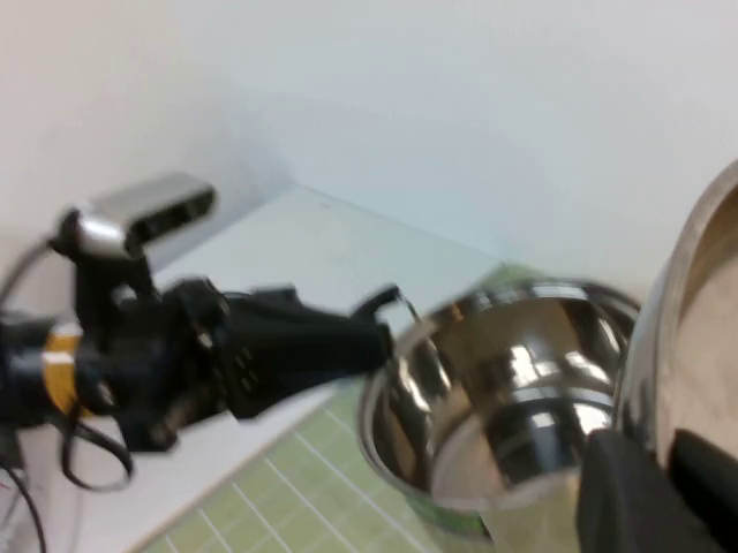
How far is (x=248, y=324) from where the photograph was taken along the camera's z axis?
0.308m

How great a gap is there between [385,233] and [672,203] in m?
0.461

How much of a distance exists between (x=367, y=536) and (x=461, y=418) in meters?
0.128

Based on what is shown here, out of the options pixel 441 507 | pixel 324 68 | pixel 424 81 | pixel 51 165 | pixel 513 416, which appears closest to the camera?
pixel 441 507

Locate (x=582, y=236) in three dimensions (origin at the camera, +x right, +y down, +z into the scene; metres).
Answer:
(0.214, -0.055, 0.695)

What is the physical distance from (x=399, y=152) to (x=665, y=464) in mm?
783

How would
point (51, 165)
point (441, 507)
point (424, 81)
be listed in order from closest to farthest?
point (441, 507), point (424, 81), point (51, 165)

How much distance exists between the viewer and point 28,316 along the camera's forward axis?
14.32 inches

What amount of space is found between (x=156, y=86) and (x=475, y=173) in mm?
597

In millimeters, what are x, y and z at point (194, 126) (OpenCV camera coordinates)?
(-286, -275, 1165)

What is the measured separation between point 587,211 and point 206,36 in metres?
0.674

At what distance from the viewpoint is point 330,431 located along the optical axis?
715 millimetres

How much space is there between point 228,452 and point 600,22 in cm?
53.9

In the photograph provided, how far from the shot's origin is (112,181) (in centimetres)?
111.0

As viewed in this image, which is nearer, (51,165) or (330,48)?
(330,48)

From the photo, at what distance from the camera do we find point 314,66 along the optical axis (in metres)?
0.879

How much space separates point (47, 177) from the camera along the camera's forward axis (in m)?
1.056

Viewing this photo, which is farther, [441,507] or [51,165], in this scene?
[51,165]

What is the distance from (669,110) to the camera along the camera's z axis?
517 mm

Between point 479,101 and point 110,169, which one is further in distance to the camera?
point 110,169

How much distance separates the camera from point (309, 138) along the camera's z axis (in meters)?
1.022

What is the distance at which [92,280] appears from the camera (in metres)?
0.318

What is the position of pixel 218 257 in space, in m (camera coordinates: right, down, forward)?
(-0.241, -0.056, 1.135)
